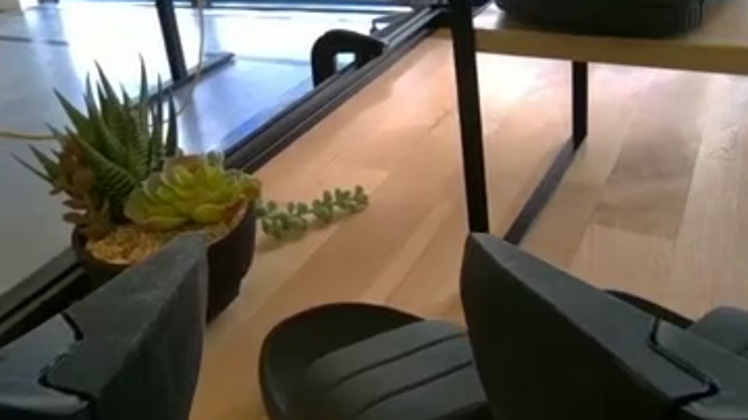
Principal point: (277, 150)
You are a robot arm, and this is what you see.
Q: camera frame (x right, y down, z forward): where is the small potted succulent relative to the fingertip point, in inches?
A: (-3.1, 0.1, 9.5)
